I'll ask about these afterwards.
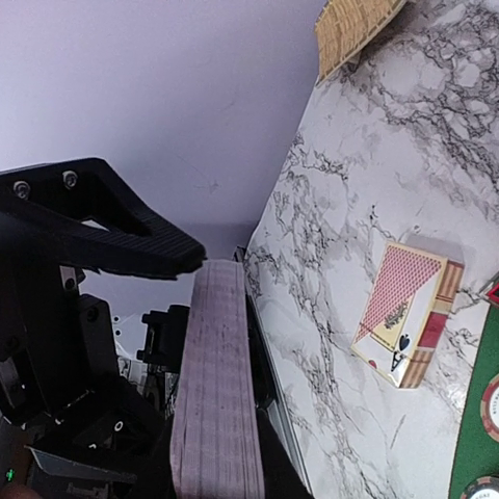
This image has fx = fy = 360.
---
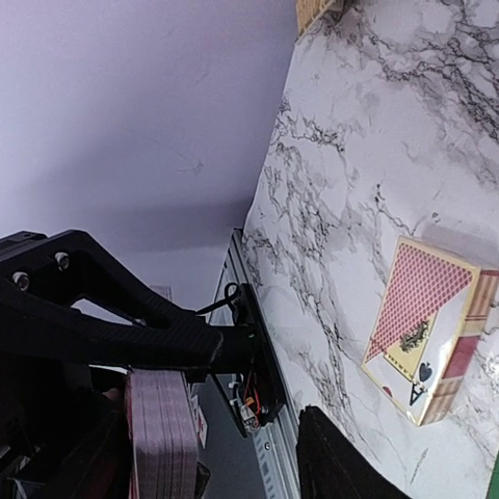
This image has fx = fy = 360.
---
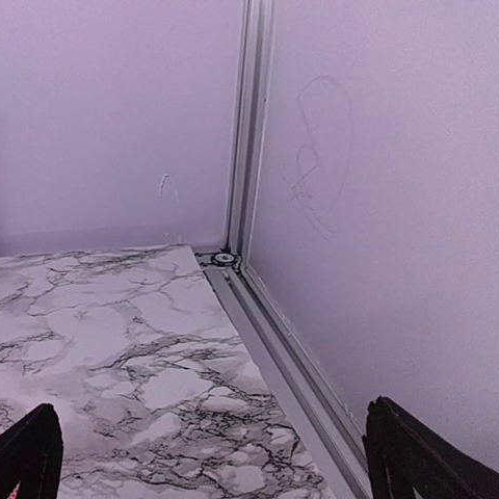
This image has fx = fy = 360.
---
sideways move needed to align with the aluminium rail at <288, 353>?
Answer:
Right 7.9 centimetres.
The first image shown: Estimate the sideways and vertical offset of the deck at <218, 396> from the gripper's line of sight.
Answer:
Right 0.0 centimetres, up 3.2 centimetres.
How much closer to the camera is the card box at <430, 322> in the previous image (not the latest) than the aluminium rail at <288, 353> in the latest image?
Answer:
19.5 centimetres.
